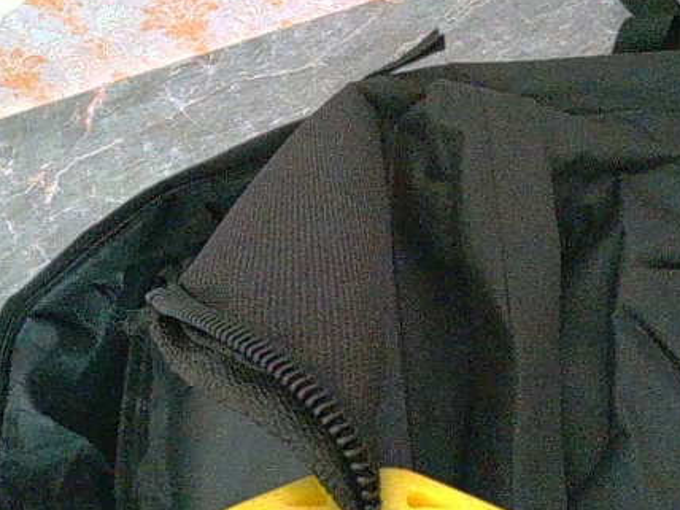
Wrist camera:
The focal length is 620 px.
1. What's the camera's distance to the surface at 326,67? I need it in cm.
46.2 centimetres from the camera.
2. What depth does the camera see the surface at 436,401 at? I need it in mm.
About 270 millimetres.
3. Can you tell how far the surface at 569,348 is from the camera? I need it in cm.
Looks like 27.8 centimetres.
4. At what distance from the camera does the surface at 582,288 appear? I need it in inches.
About 11.3 inches from the camera.
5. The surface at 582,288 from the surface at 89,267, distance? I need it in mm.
223 millimetres or so.
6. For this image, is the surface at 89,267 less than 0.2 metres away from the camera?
no
